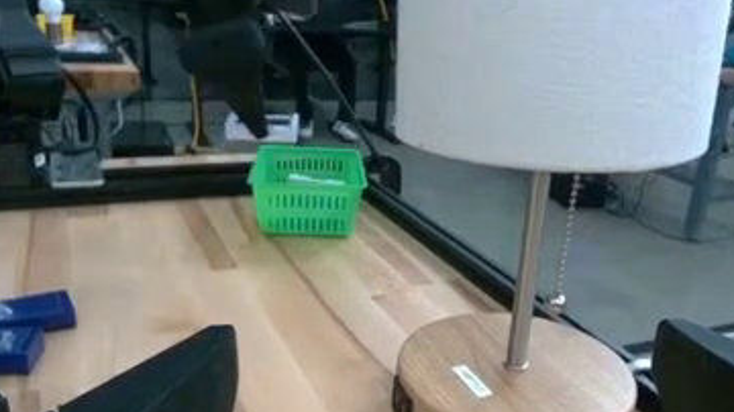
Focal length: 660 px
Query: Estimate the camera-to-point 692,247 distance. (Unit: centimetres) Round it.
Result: About 314 cm.
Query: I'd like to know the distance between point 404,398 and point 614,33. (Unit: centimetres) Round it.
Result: About 22 cm.
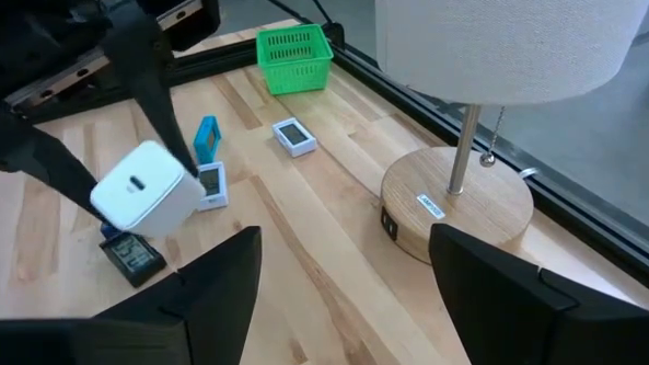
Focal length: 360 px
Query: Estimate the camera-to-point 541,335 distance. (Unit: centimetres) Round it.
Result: About 6 cm.
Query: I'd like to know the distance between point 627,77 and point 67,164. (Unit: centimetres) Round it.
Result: About 300 cm.
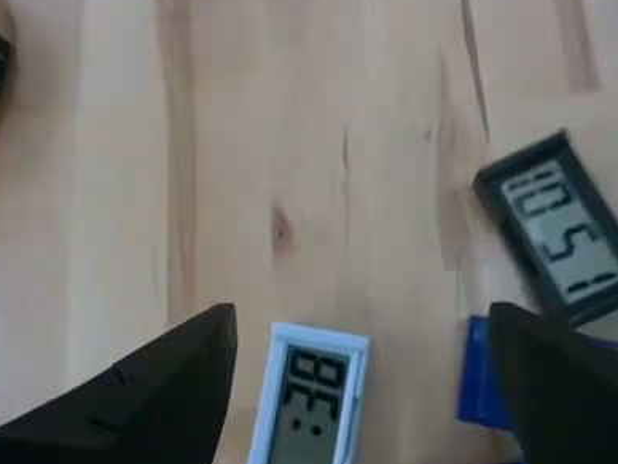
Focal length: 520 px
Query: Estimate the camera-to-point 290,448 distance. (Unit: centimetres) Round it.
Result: About 17 cm.
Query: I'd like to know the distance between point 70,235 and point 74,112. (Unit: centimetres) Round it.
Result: About 6 cm.
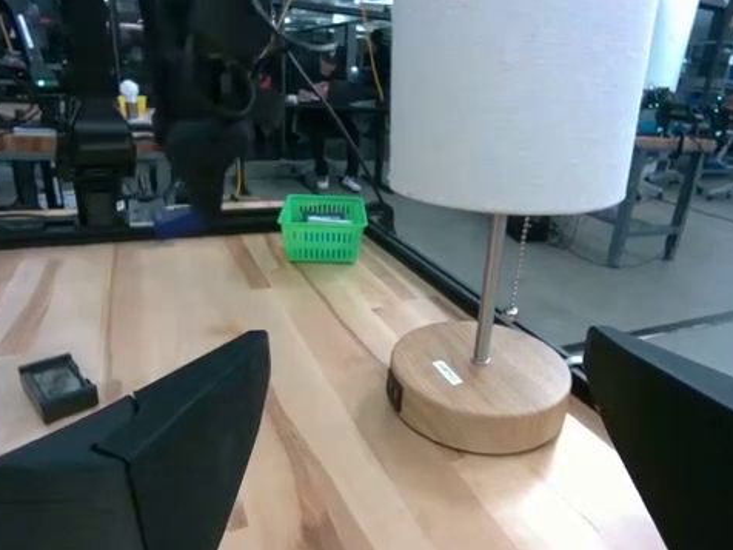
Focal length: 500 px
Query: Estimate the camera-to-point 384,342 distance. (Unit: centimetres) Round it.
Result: About 48 cm.
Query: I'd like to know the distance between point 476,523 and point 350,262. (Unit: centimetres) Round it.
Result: About 41 cm.
